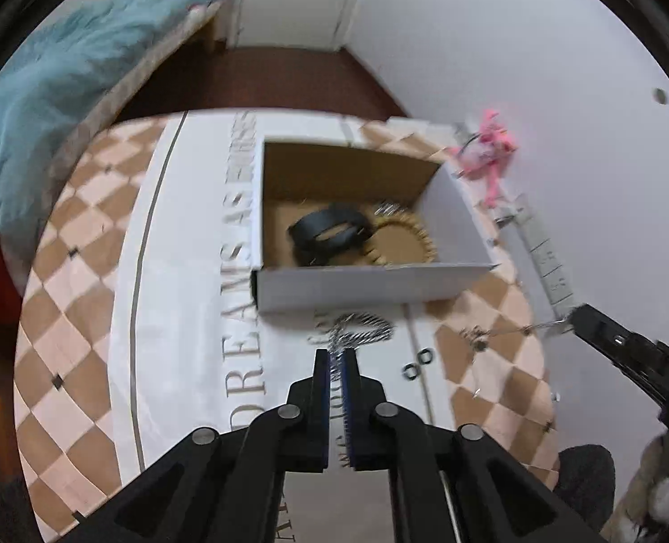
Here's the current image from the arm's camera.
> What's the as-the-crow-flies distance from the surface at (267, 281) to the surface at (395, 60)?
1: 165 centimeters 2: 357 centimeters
1
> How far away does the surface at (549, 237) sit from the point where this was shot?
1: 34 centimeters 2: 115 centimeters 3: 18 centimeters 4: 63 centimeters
4
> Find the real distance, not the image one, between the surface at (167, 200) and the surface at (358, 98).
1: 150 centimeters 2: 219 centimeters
1
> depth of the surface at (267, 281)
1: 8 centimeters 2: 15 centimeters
2
